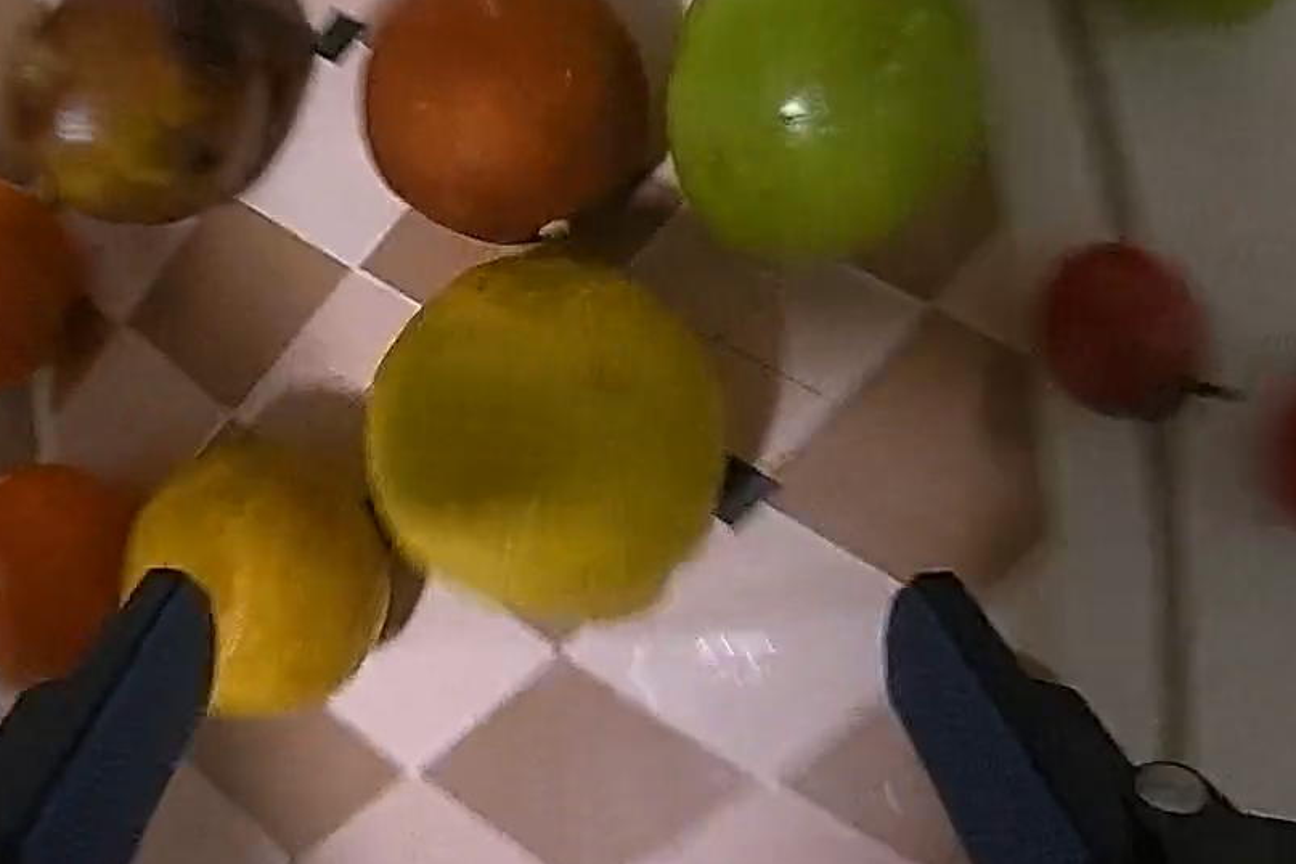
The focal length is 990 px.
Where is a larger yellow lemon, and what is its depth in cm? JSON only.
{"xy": [550, 411], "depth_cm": 14.4}
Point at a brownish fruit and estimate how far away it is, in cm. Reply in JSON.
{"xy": [505, 84], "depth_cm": 15.2}
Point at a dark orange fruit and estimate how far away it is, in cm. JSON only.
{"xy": [40, 533], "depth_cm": 20.1}
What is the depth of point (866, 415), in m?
0.166
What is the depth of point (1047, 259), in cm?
15.5
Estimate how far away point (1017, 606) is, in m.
0.151
